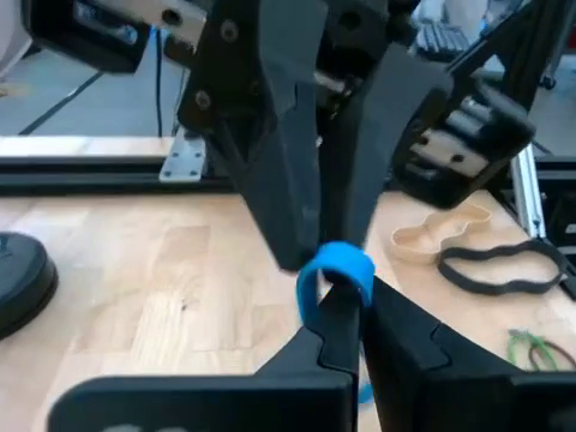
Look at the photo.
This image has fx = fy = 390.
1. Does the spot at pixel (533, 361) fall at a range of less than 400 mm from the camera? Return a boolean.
True
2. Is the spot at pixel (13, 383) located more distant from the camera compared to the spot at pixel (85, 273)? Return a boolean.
False
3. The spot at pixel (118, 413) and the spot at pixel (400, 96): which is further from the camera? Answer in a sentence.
Out of the spot at pixel (118, 413) and the spot at pixel (400, 96), the one further from the camera is the spot at pixel (400, 96).
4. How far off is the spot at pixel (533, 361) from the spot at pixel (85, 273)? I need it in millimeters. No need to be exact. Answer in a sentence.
Between the spot at pixel (85, 273) and the spot at pixel (533, 361), the distance is 404 mm.
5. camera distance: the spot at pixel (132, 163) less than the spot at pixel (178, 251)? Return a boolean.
False
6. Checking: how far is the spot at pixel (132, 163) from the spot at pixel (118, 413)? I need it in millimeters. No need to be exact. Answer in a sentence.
The estimated distance from the spot at pixel (118, 413) to the spot at pixel (132, 163) is 537 mm.
